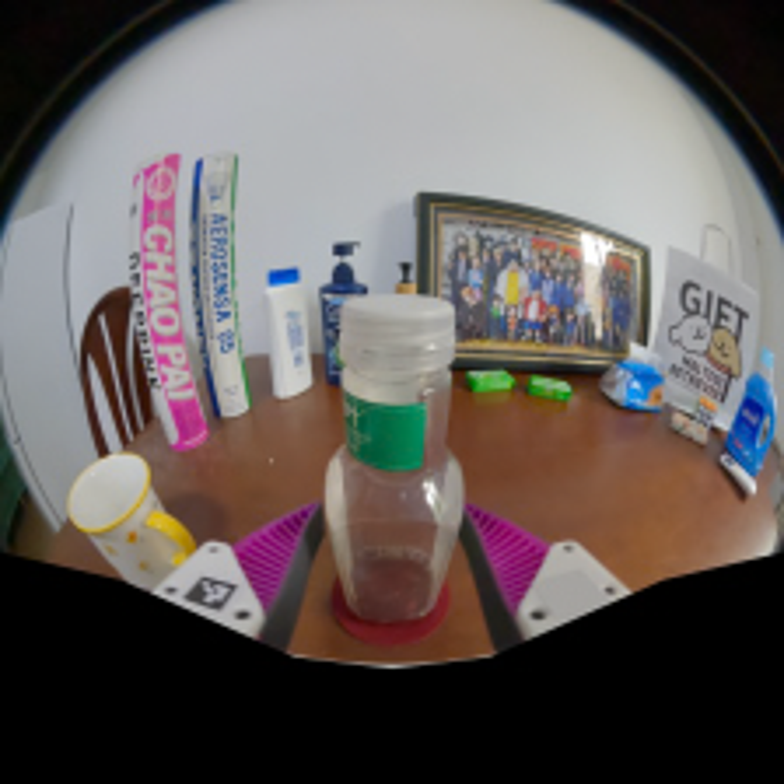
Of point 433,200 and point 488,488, point 488,488 is lower.
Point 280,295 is 6.5 inches above the table.
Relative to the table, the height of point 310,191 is 14.2 inches.
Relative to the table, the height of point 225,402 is 1.0 inches.
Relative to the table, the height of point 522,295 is 6.1 inches.
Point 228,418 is 0.0 inches above the table.
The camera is 8.9 inches above the table.
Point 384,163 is 16.4 inches above the table.
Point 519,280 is 7.2 inches above the table.
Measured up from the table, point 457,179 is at 15.4 inches.
